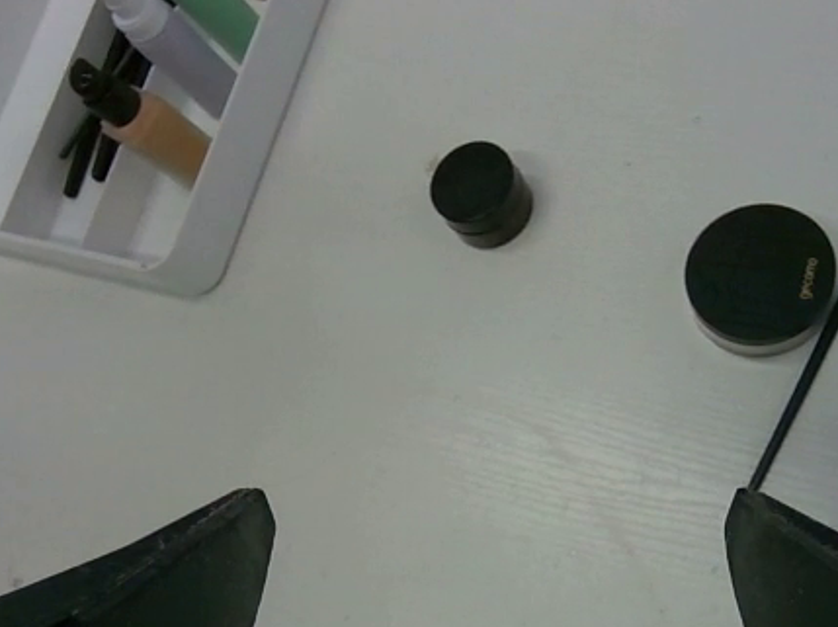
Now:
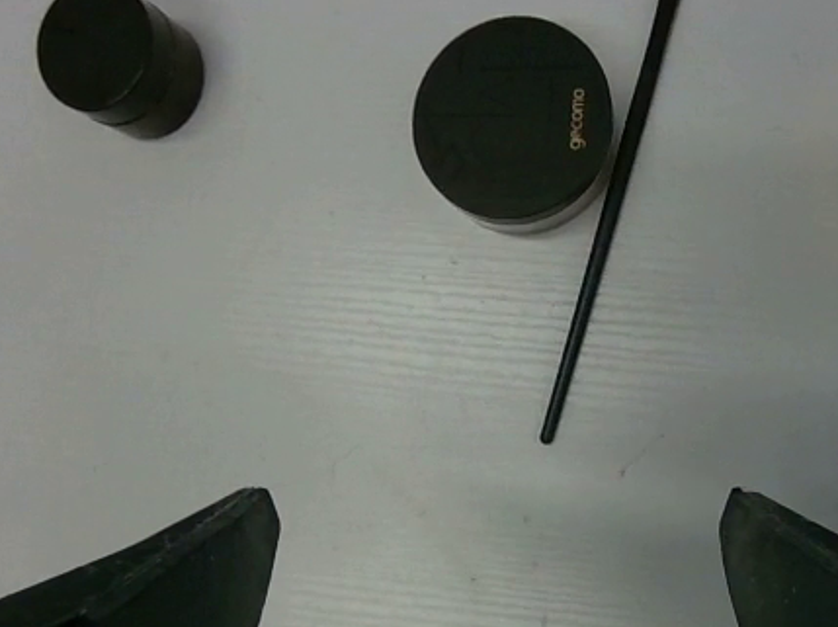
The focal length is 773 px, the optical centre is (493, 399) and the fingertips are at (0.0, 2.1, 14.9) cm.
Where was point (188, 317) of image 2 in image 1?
[482, 373]
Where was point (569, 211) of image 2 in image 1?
[790, 343]
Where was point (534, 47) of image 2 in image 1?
[784, 226]
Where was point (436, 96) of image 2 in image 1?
[706, 249]
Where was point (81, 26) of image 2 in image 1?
[464, 168]
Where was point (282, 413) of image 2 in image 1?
[535, 455]
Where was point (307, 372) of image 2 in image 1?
[562, 428]
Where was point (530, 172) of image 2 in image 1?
[766, 310]
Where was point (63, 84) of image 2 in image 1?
[443, 202]
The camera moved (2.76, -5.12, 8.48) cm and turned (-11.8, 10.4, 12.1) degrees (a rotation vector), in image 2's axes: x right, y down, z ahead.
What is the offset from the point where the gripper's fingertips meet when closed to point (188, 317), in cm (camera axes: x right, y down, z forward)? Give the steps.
Same point in image 1: (482, 373)
Lens distortion: small
Corrected for the turn = (482, 373) rotated by (11.8, -10.4, -12.1) degrees = (315, 227)
Parallax in x = 315 - 188 = 127 px
Pixels from centre = 315 - 493 = -178 px
Depth = (focal length · move right - pixels from centre · move ahead) / parallax = (773 · 2.76 - (-178) · 8.48) / 127 = (2133.48 - (-1509.44)) / 127 = 3642.92 / 127 = 28.7 cm
Right of the camera = (x - centre x) · depth / focal length = (188 - 493) · 28.7 / 773 = -11.3 cm
Down from the camera = (y - centre y) · depth / focal length = (317 - 399) · 28.7 / 773 = -3.0 cm
From the fingertips = (right, down, depth) - fingertips = (-11.3, -3.0, 28.7) - (0.0, 2.1, 14.9) = (-11.3, -5.1, 13.8) cm
Between the fingers? no
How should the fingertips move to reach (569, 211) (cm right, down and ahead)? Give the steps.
Same point in image 1: (790, 343)
Lens distortion: small
Corrected for the turn = (790, 343) rotated by (11.8, -10.4, -12.1) degrees = (613, 139)
Parallax in y = 139 - 211 = -72 px
Pixels from centre = 139 - 399 = -260 px
Depth = (focal length · move down - pixels from centre · move ahead) / parallax = (773 · (-5.12) - (-260) · 8.48) / (-72) = (-3957.76 - (-2204.8)) / (-72) = -1752.96 / (-72) = 24.3 cm
Right of the camera = (x - centre x) · depth / focal length = (569 - 493) · 24.3 / 773 = 2.4 cm
Down from the camera = (y - centre y) · depth / focal length = (211 - 399) · 24.3 / 773 = -5.9 cm
From the fingertips = (right, down, depth) - fingertips = (2.4, -5.9, 24.3) - (0.0, 2.1, 14.9) = (2.4, -8.0, 9.4) cm
Between the fingers? no
